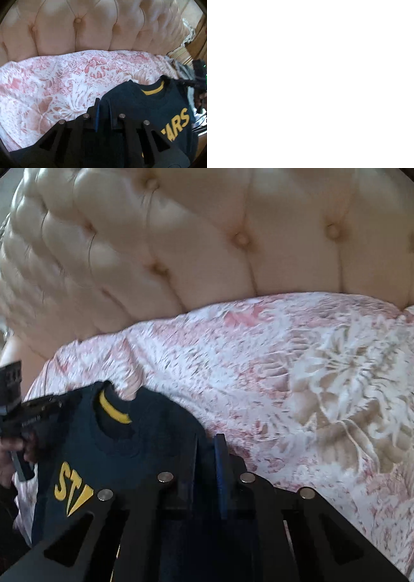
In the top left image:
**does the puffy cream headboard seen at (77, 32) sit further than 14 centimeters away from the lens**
Yes

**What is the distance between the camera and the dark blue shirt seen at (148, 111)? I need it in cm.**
Approximately 14.8 centimeters

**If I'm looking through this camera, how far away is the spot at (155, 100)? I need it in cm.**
Approximately 16.7 centimeters

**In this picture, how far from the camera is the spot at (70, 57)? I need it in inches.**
Approximately 7.7 inches

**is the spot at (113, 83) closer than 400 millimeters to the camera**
Yes

